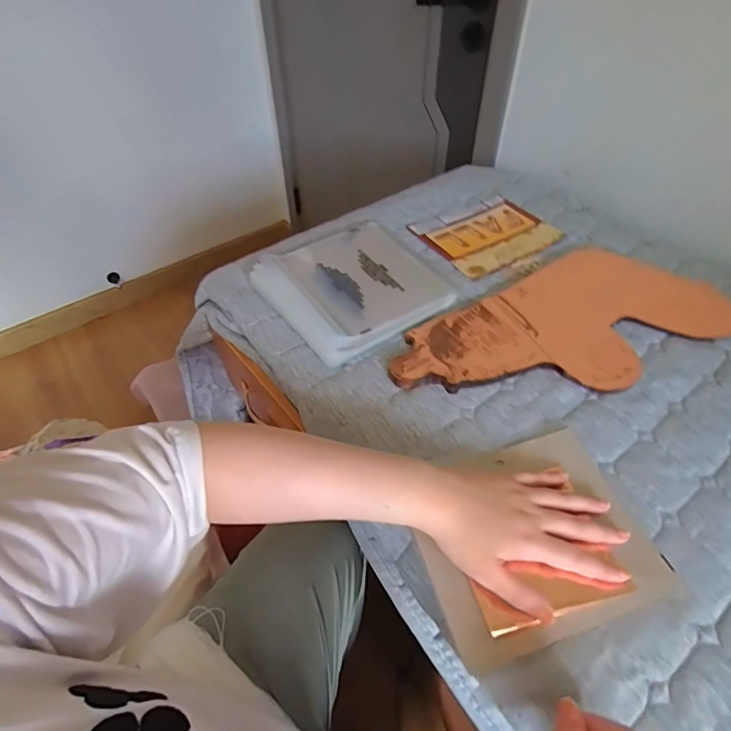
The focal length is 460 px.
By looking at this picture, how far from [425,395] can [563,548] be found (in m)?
0.20

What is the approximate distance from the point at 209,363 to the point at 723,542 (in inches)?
27.72

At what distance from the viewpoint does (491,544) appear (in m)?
0.37

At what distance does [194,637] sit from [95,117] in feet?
4.58

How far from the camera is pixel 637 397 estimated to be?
1.672 ft

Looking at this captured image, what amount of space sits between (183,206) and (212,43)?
60.0cm

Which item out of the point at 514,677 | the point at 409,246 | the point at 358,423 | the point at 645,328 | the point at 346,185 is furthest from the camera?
the point at 346,185

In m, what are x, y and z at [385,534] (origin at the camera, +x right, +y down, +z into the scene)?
(0.020, 0.166, 0.453)

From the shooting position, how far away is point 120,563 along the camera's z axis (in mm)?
314

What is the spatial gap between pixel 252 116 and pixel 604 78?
1.16 metres

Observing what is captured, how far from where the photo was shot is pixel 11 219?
1451 millimetres

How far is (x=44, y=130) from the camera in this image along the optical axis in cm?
124.0

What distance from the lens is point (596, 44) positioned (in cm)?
83.4

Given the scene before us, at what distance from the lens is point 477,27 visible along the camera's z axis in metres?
0.94

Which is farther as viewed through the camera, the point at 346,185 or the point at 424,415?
the point at 346,185

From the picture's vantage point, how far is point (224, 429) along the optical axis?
1.293 ft

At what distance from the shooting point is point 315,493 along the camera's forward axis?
0.38 metres

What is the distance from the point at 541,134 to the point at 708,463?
0.78 m

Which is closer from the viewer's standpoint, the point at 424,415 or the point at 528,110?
the point at 424,415

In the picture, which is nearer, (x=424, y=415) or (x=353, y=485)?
(x=353, y=485)

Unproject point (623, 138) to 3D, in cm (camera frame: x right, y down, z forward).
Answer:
(50.1, -44.0, 89.0)

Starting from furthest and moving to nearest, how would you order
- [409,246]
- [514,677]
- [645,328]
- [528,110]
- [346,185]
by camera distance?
1. [346,185]
2. [528,110]
3. [409,246]
4. [645,328]
5. [514,677]

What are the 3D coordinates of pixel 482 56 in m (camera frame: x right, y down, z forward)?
(0.246, -0.647, 0.963)
